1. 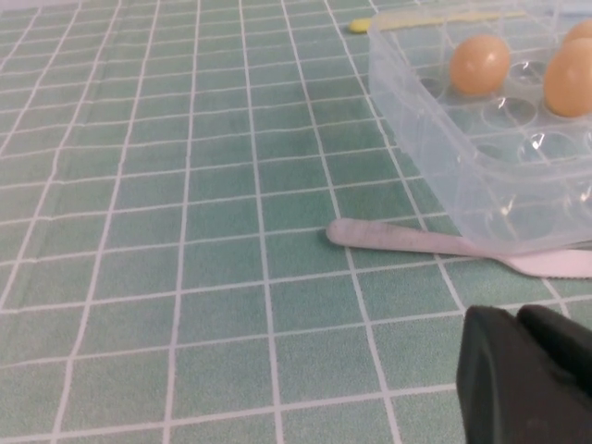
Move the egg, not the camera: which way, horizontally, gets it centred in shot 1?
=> Left.
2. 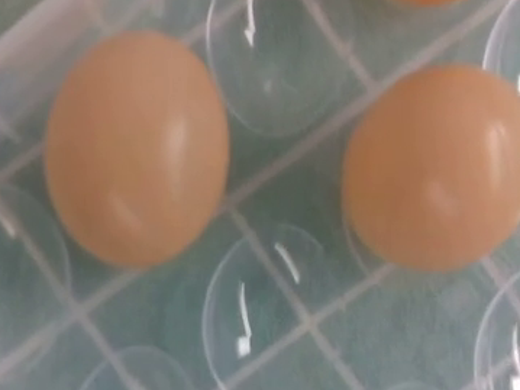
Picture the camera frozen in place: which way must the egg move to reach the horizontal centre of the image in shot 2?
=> Right.
